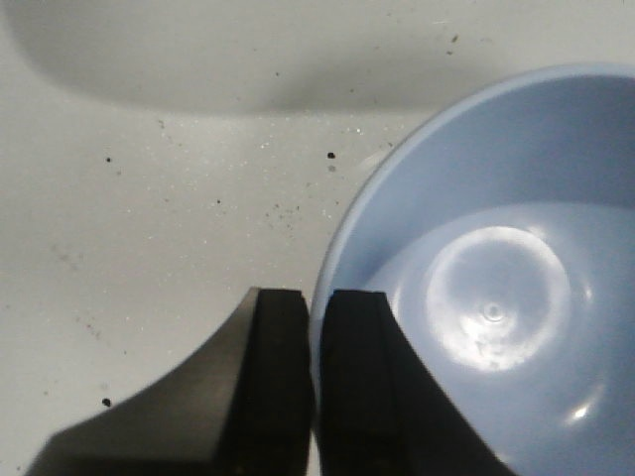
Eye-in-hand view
[request] At what distance from the camera does pixel <273, 169> appear? Answer in millimetres.
[reply] 170 millimeters
[request] how about pixel <301, 57>, is it farther than 80 millimeters from the camera
[reply] yes
[request] is pixel <356, 224> more distant from the lens than pixel <92, 105>
[reply] no
[request] Find the distance between pixel <30, 32> and the camera. Answer in millimetres.
[reply] 166 millimeters
[request] how far away is pixel <287, 247> from pixel <92, 105>
Answer in millimetres.
[reply] 82 millimeters
[request] Give me the depth of pixel <287, 247>. Answer in millimetres.
[reply] 170 millimeters
